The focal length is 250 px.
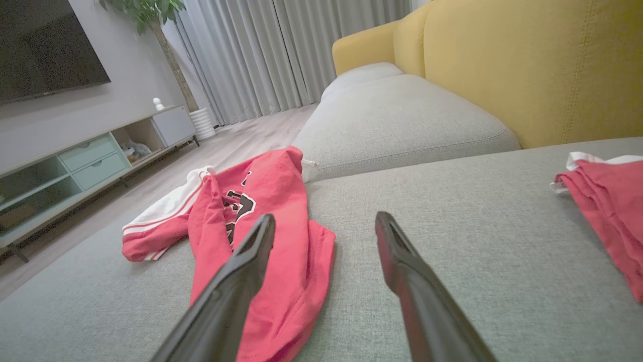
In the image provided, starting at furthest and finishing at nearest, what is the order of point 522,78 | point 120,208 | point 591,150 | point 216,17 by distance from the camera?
point 216,17, point 120,208, point 522,78, point 591,150

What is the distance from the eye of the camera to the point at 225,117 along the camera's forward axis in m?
3.79

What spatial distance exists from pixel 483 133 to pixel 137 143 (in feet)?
9.29

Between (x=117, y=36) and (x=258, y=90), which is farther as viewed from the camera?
(x=258, y=90)

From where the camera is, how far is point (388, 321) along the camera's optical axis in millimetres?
166

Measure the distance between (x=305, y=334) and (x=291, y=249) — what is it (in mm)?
69

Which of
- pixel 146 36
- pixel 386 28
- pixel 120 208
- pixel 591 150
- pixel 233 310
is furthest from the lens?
pixel 146 36

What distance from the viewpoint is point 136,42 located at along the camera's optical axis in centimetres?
258.3

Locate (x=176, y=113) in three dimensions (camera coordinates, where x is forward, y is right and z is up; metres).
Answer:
(2.591, -1.542, 0.925)

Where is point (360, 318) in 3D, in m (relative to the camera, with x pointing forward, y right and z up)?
(0.172, 0.027, -0.082)

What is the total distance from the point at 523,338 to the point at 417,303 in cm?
12.2

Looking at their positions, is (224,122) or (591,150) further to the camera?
(224,122)

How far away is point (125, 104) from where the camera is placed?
2402 millimetres

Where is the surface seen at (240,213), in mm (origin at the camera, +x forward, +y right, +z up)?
(273, -89, -13)

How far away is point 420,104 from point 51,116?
2637 millimetres

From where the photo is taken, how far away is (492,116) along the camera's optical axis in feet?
1.80

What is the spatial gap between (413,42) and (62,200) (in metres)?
2.54

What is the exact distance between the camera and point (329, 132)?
0.67m

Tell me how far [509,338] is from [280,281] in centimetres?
15.3

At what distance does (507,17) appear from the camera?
0.51 metres

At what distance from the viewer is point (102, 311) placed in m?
0.25

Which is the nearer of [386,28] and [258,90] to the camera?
[386,28]

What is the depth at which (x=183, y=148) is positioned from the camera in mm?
3061
